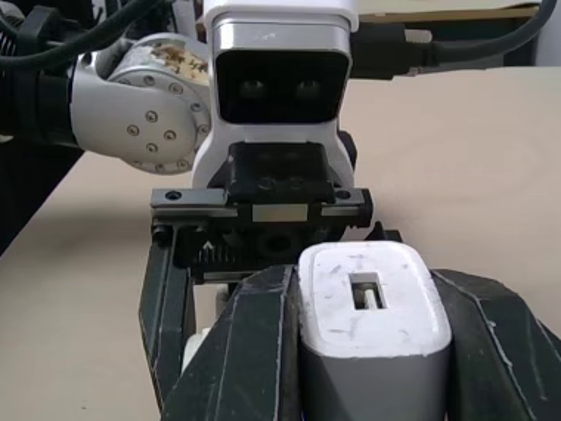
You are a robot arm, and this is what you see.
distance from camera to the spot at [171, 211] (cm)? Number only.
20
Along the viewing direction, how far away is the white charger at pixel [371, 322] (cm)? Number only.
8
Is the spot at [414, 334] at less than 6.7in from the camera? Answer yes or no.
Yes
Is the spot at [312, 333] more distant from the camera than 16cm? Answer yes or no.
No
